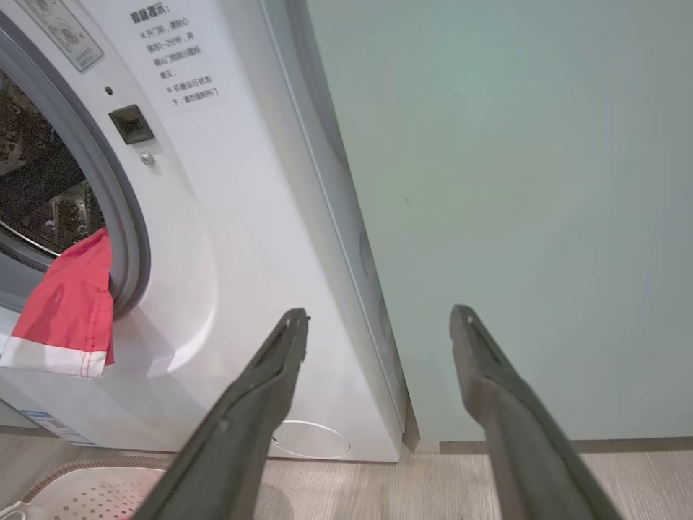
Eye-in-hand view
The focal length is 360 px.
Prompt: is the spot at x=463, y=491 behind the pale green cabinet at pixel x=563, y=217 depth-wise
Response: Yes

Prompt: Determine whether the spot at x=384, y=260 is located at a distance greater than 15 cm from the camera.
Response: Yes

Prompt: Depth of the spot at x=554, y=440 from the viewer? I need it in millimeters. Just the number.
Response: 61

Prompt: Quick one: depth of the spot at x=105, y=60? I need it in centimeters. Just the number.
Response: 21.7

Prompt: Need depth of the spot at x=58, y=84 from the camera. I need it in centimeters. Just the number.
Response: 23.5

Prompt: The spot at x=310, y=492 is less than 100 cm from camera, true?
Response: Yes

